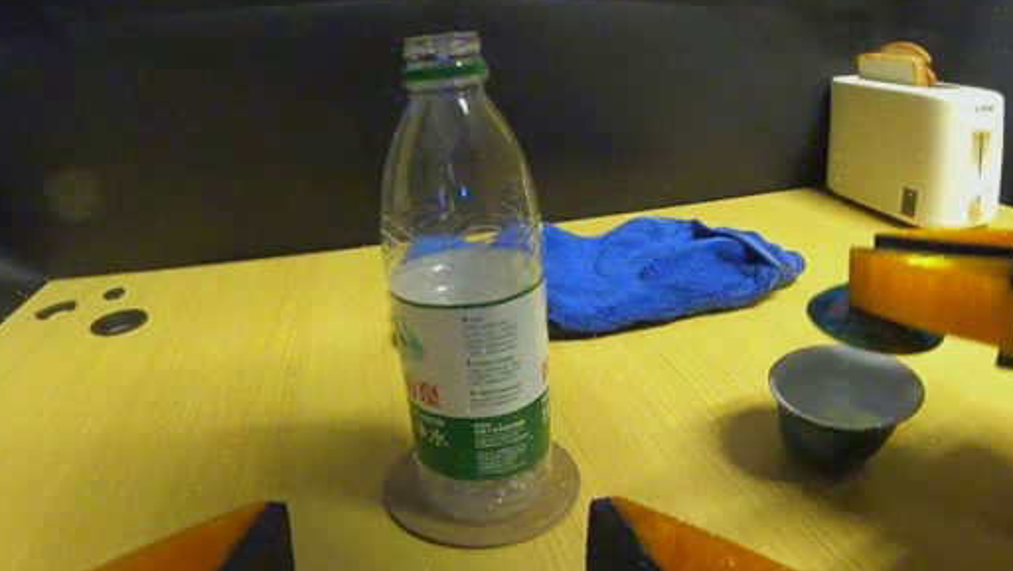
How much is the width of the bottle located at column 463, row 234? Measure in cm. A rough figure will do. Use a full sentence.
Measured across, the bottle located at column 463, row 234 comes to 5 centimetres.
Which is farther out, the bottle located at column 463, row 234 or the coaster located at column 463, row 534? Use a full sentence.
As for the bottle located at column 463, row 234 and the coaster located at column 463, row 534, the farther away is the coaster.
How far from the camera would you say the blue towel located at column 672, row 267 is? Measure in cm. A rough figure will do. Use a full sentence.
In this image, the depth of the blue towel located at column 672, row 267 is roughly 46 centimetres.
